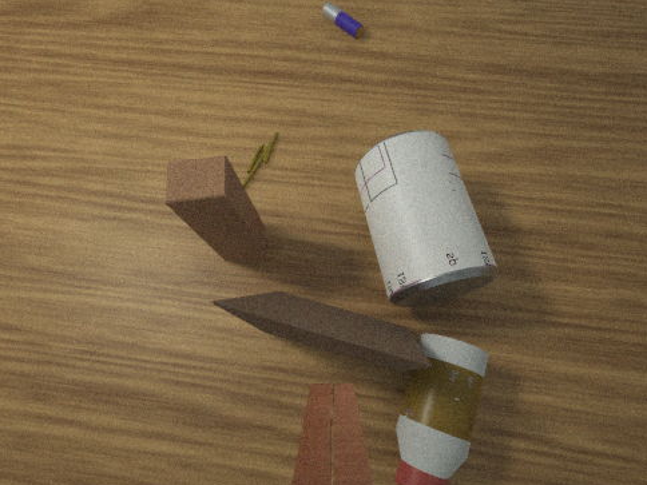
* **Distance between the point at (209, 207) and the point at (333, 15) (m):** 0.287
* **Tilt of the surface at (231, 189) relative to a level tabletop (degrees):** 89
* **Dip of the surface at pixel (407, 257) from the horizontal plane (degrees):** 41
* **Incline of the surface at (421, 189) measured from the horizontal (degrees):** 7
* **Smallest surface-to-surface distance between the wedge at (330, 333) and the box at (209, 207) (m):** 0.032
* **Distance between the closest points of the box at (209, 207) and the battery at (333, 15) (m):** 0.228
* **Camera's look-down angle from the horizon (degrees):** 68
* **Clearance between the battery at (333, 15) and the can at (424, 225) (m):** 0.177
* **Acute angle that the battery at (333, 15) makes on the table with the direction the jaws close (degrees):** 46
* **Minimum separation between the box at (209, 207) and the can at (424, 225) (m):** 0.080
